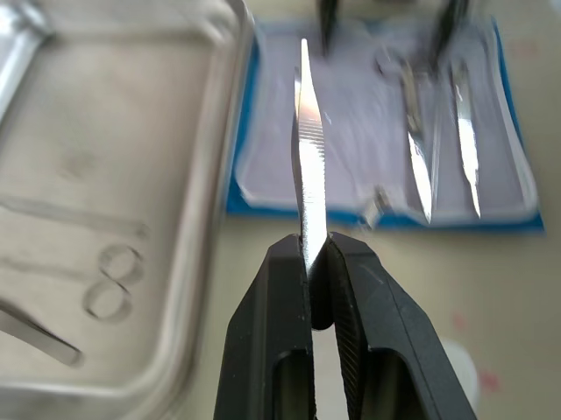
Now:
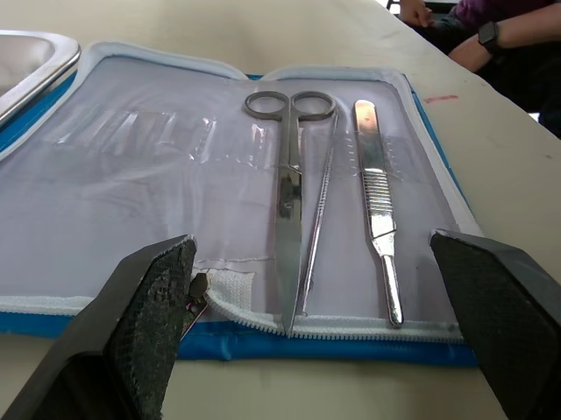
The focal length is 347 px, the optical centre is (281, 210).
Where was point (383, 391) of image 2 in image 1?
[471, 254]
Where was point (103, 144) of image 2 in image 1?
hidden
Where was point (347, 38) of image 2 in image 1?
out of view
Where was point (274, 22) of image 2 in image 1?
out of view
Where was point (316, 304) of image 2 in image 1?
[441, 214]
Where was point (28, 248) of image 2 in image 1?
[286, 180]
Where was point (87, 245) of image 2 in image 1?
hidden
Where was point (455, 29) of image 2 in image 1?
out of view
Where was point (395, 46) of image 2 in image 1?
out of view
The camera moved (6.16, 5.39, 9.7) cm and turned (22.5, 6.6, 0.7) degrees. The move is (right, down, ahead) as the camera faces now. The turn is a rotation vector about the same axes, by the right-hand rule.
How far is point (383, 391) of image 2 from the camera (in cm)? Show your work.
Match in image 1: (471, 254)
Lens distortion: small
Without the rotation = (471, 254) rotated by (-22.5, -6.6, -0.7) degrees = (444, 398)
Shift in x = 444 − 383 = 61 px
Pixels from centre = 444 − 281 = 163 px
Depth = (focal length × move right − pixels from centre × move ahead) / shift = (347 × 6.16 − 163 × 9.7) / 61 = (2137.52 − 1581.1) / 61 = 556.42 / 61 = 9.1 cm
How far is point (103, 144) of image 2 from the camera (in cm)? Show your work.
Match in image 1: hidden, so can't triangulate
Depth ≈ 15.2 cm
